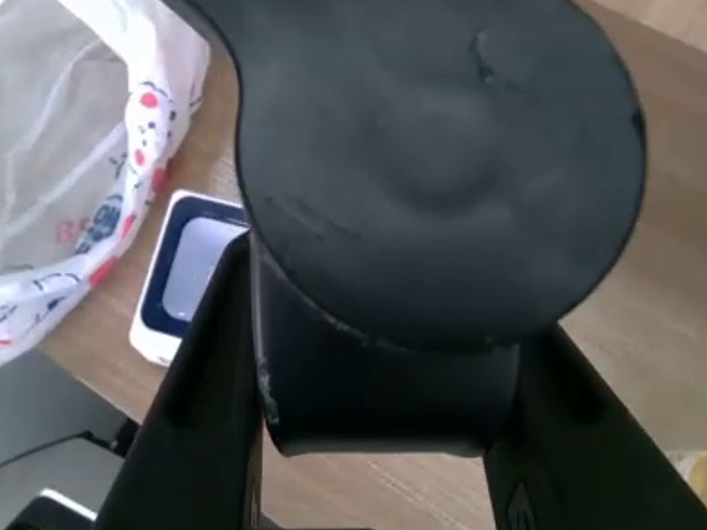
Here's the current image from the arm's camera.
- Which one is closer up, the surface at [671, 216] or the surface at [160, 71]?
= surface at [160, 71]
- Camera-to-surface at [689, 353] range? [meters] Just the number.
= 0.427
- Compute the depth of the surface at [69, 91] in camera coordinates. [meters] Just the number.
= 0.446
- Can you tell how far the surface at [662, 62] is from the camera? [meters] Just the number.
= 0.486
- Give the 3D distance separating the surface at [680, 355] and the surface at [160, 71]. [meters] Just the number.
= 0.400
